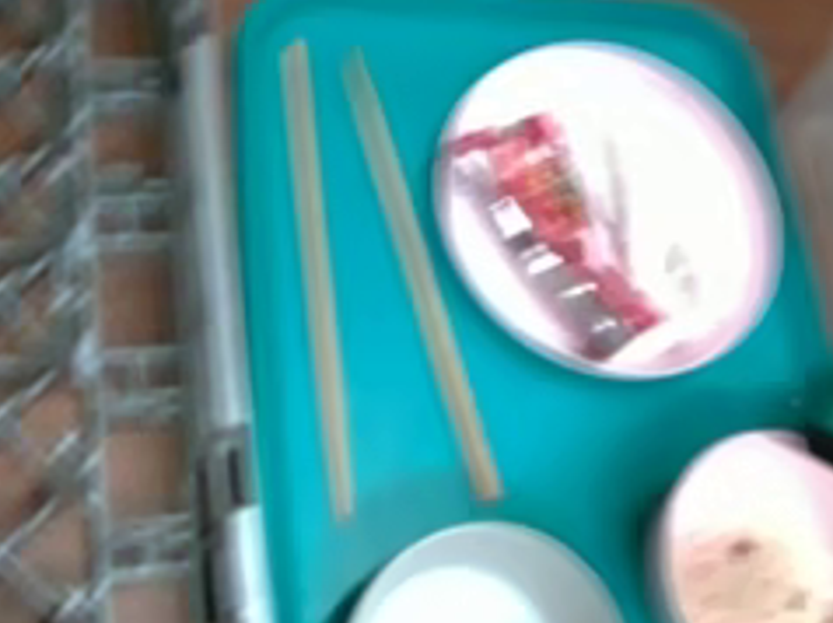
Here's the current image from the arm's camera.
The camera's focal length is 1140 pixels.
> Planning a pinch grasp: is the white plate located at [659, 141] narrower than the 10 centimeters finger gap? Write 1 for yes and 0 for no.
0
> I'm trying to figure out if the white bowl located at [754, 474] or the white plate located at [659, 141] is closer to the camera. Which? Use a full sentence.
Weighing the white bowl located at [754, 474] against the white plate located at [659, 141] for camera distance, the nearer is the white bowl.
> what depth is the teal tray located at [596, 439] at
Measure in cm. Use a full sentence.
In camera coordinates, the teal tray located at [596, 439] has a depth of 54.9 centimeters.
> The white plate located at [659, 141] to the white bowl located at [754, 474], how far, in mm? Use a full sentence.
In the real scene, the white plate located at [659, 141] and the white bowl located at [754, 474] are separated by 183 millimeters, point to point.
